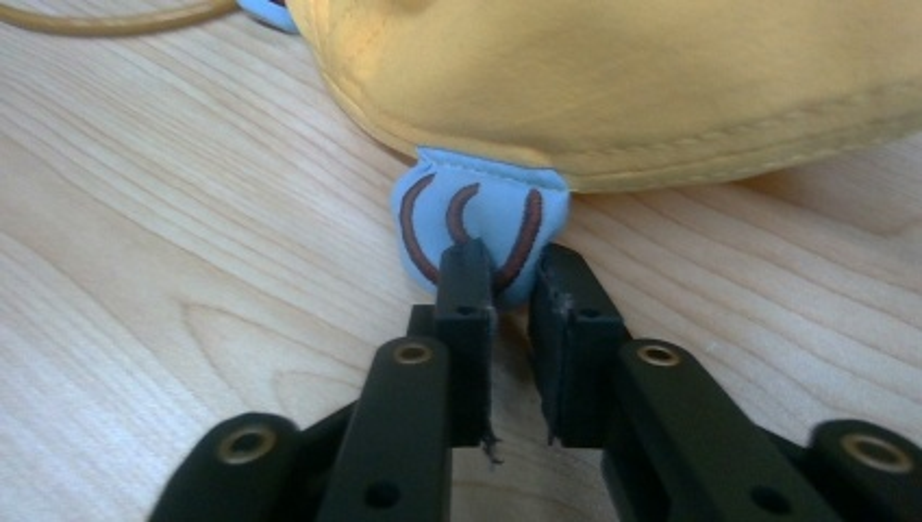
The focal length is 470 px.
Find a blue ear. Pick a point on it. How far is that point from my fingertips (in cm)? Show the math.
Where the fingertips would meet: at (497, 288), depth ≈ 11.2 cm
Blue ear: at (479, 222), depth ≈ 9.9 cm
Ahead = object depth − fingertip depth = 9.9 − 11.2 = -1.3 cm
Right of the fingertips ≈ -0.5 cm
Down from the fingertips ≈ -1.4 cm
Distance = √(ahead² + right² + down²) = √((-1.3)² + (-0.5)² + (-1.4)²) = 2.0 cm
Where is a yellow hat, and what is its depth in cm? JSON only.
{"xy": [653, 75], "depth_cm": 9.5}
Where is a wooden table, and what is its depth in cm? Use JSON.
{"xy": [164, 270], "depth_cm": 12.2}
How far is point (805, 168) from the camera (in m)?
0.139
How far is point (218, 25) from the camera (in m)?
0.164
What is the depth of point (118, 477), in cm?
10.1
